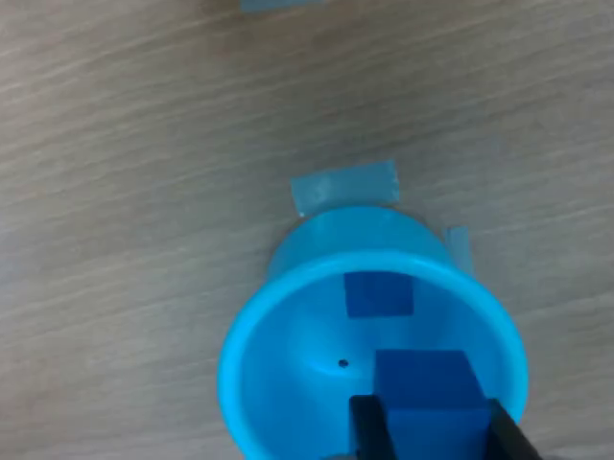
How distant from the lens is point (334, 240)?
0.665 feet

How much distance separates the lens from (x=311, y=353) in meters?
0.264

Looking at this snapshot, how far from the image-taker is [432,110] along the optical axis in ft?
0.762

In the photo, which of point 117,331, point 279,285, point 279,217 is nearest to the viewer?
point 279,285

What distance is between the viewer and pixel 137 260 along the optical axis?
0.853ft

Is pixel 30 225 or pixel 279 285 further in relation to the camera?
pixel 30 225

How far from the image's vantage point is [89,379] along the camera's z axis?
283 mm

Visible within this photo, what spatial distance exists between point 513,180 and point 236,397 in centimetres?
14.0

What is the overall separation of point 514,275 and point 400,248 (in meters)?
0.094

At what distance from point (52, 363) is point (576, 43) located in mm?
265

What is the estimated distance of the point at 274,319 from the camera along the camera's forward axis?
0.795 ft

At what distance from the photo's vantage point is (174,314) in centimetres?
26.9

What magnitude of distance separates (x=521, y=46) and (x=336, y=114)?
0.073m

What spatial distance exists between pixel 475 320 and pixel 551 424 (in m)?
0.108

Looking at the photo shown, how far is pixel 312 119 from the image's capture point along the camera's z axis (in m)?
0.235

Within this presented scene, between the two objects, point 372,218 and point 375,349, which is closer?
point 372,218

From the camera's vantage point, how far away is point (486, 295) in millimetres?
178

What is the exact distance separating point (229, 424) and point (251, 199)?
0.092 meters

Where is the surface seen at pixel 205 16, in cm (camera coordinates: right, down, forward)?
(-3.8, -8.1, 22.3)

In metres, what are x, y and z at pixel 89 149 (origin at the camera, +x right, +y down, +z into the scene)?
(-0.089, -0.034, 0.243)

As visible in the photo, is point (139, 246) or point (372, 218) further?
point (139, 246)

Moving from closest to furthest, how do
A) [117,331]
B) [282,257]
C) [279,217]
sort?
1. [282,257]
2. [279,217]
3. [117,331]

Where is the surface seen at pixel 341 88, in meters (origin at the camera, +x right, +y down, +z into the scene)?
(0.014, -0.056, 0.231)
